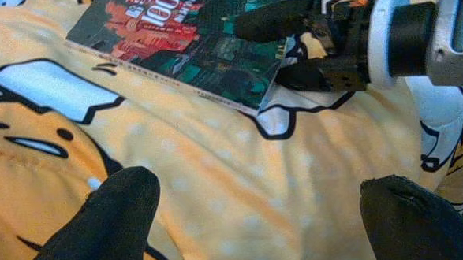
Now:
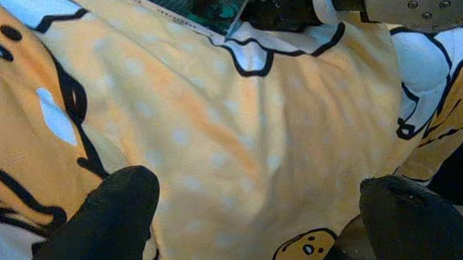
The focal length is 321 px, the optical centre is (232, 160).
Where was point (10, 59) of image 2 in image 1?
[66, 156]
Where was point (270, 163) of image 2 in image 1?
[301, 220]
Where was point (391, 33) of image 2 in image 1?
hidden
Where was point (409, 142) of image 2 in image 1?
[436, 173]
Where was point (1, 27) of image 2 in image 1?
[58, 130]
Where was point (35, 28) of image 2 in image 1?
[81, 122]
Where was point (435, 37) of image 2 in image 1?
hidden
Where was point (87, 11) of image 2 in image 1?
[124, 98]
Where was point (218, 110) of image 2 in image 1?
[247, 175]
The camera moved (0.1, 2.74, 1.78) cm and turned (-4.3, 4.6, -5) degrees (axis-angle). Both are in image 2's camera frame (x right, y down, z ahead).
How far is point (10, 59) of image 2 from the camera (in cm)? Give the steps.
In image 1: (66, 156)
Lens distortion: small
With the camera's turn undone = (66, 156) rotated by (4.3, -4.6, 5) degrees = (33, 115)
Disparity in y = 115 - 59 = 56 px
Pixels from centre = 115 - 160 = -45 px
Depth = (focal length · move down - pixels from centre · move ahead) / disparity = (321 · 2.74 - (-45) · 1.78) / 56 = (879.54 - (-80.1)) / 56 = 959.64 / 56 = 17.1 cm
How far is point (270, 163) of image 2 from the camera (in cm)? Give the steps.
In image 1: (301, 220)
Lens distortion: small
With the camera's turn undone = (301, 220) rotated by (4.3, -4.6, 5) degrees = (270, 199)
Disparity in y = 199 - 163 = 36 px
Pixels from centre = 199 - 160 = 39 px
Depth = (focal length · move down - pixels from centre · move ahead) / disparity = (321 · 2.74 - 39 · 1.78) / 36 = (879.54 - 69.42) / 36 = 810.12 / 36 = 22.5 cm
